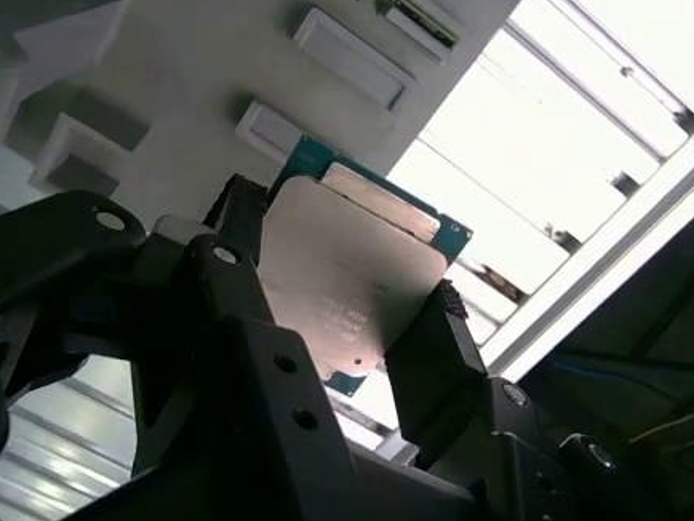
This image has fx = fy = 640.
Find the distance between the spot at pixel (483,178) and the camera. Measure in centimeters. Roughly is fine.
about 33 centimeters
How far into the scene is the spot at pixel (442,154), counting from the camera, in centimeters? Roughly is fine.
about 32 centimeters
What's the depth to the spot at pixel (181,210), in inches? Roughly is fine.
about 12 inches
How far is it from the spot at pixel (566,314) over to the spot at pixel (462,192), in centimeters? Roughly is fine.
about 10 centimeters
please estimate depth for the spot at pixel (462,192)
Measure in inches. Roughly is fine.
about 13 inches
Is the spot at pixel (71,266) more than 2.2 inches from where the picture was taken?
yep
